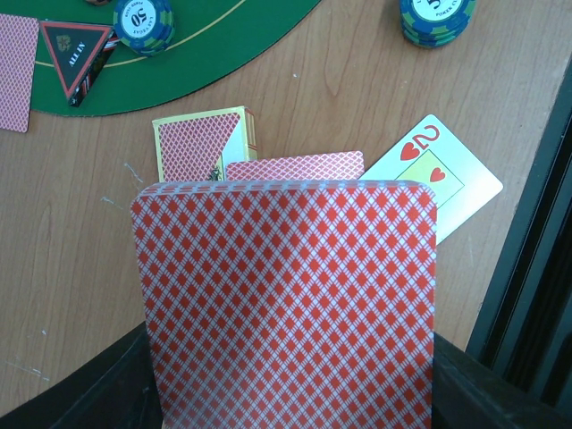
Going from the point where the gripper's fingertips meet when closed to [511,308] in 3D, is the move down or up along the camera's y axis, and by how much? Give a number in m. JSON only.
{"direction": "down", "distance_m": 0.028}

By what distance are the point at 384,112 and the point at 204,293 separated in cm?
18.7

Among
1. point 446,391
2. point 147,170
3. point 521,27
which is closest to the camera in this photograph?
point 446,391

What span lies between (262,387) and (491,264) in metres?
0.192

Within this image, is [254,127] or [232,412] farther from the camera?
[254,127]

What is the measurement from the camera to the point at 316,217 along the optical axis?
0.069 meters

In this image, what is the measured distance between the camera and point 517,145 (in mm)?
206

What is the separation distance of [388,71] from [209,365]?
0.210 m

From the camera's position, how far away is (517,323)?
234 mm

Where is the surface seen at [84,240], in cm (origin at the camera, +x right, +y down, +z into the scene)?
(-15.7, 1.9, 27.5)

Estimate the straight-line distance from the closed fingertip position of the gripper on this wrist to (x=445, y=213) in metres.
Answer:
0.161

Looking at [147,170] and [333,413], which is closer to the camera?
[333,413]

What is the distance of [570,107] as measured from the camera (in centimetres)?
20.4

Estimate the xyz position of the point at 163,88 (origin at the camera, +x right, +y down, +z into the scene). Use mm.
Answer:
(-86, -92, 250)

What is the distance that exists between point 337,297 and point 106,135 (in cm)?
25.4

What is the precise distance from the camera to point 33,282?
0.289m

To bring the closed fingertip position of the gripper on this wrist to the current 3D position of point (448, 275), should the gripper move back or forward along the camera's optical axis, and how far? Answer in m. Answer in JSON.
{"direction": "forward", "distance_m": 0.124}

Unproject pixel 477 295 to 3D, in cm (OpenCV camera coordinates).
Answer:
(12.2, 4.9, 21.7)

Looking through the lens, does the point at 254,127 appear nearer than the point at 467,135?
No

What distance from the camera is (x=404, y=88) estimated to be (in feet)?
0.713

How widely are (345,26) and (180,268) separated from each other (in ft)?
0.684

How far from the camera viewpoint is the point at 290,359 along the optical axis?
0.075 m

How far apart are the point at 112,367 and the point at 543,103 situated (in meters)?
0.248

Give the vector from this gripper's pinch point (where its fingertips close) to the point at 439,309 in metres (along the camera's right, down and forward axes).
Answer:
(0.099, 0.025, 0.127)

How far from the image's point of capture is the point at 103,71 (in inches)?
10.21

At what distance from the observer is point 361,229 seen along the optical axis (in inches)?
2.71

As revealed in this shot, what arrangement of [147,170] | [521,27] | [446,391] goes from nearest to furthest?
[446,391]
[521,27]
[147,170]
